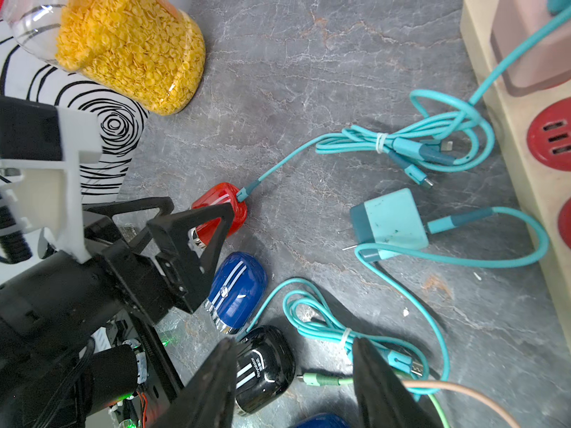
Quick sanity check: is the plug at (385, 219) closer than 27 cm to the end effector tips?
yep
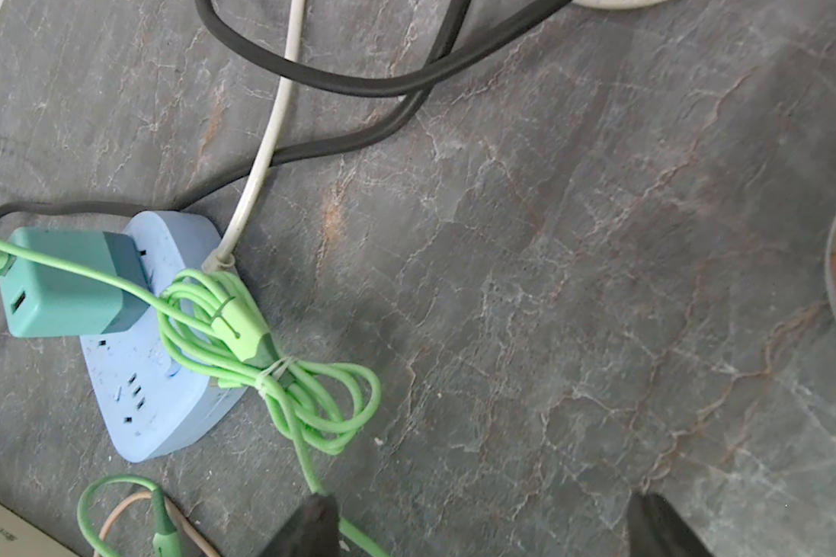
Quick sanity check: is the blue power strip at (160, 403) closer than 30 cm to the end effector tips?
yep
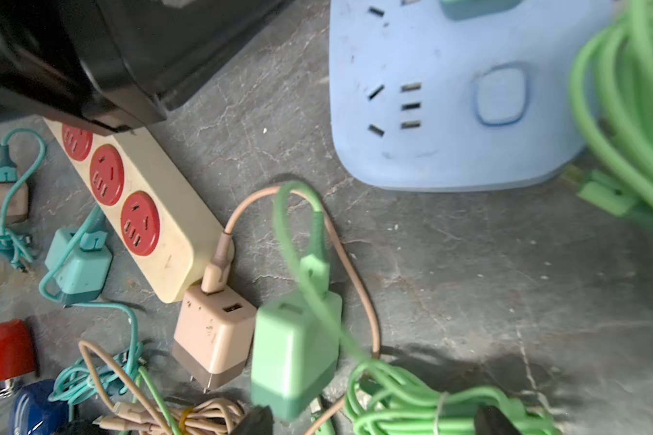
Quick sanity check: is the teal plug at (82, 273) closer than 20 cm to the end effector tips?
nope
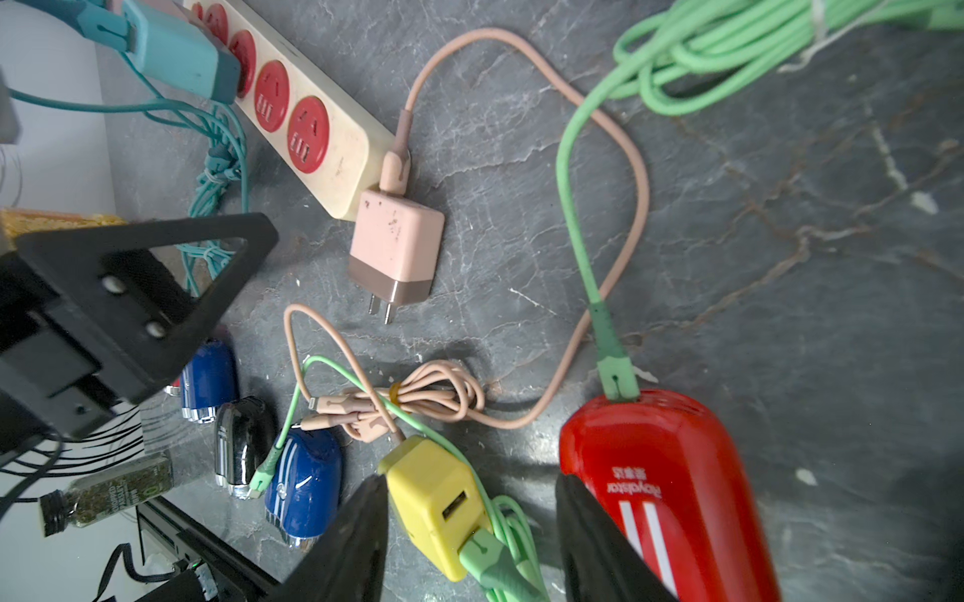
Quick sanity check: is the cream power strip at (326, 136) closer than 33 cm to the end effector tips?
yep
